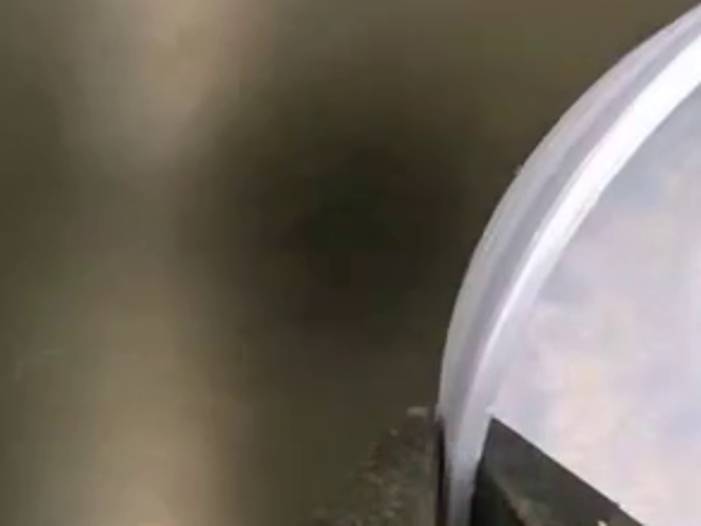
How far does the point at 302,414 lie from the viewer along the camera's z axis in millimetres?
230

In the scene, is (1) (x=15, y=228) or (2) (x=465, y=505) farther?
(1) (x=15, y=228)

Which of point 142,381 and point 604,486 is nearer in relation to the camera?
point 604,486

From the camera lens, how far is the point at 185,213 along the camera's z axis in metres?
0.205

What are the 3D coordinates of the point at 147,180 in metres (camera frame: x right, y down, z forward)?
(-0.052, -0.021, 0.200)

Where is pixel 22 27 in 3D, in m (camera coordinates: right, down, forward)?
(-0.075, -0.054, 0.183)

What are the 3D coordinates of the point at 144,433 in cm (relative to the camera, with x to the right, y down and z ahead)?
(-5.7, 4.8, 21.4)

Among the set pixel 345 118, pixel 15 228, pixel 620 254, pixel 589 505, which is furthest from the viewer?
pixel 345 118

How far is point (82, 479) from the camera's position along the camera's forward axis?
8.29 inches

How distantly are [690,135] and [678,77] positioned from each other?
36 mm

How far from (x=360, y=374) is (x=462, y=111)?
0.083m

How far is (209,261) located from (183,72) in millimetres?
49

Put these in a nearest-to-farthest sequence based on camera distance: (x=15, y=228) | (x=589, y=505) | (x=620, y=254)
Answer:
(x=589, y=505) → (x=620, y=254) → (x=15, y=228)

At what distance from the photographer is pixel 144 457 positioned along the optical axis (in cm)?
21.6

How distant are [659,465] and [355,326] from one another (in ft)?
0.366

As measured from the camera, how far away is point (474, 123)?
229 millimetres

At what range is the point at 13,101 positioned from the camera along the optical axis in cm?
18.6

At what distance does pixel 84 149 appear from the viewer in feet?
0.635

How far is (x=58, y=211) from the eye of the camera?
194mm

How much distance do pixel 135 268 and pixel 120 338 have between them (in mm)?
19

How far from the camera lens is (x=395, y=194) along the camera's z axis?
0.738 ft

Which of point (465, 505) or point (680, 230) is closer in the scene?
point (465, 505)

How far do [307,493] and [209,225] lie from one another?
0.292 feet
